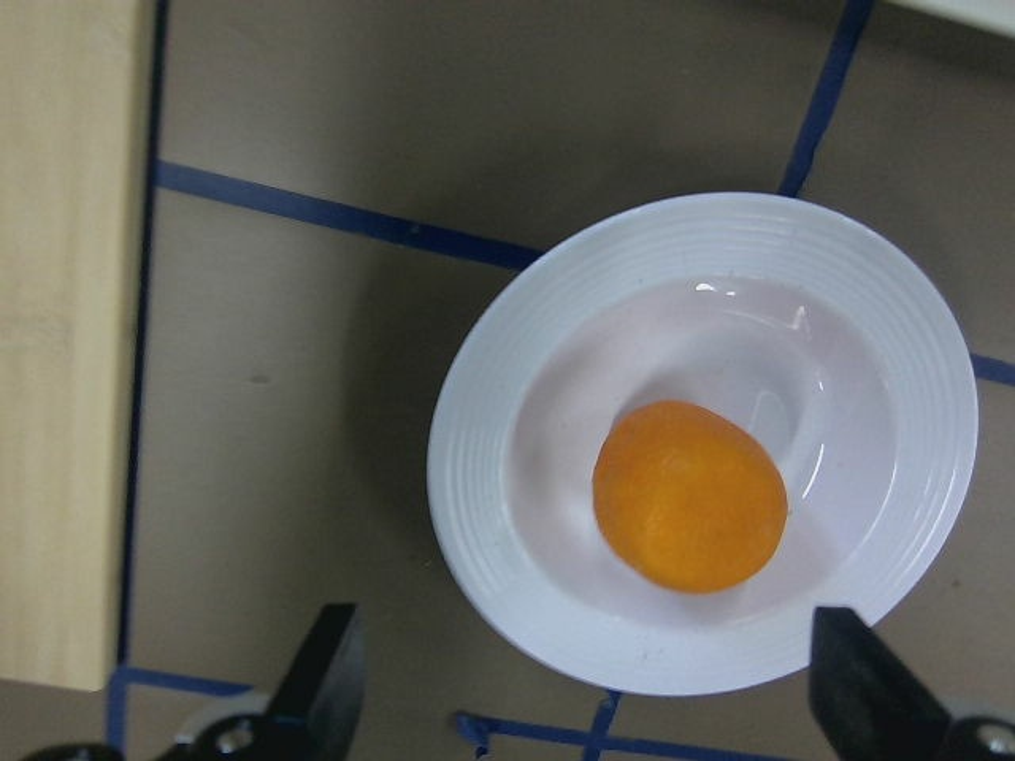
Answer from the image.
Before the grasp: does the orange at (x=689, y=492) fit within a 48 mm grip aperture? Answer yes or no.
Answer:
No
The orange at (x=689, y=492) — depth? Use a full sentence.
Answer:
The orange at (x=689, y=492) sits 301 mm from the camera.
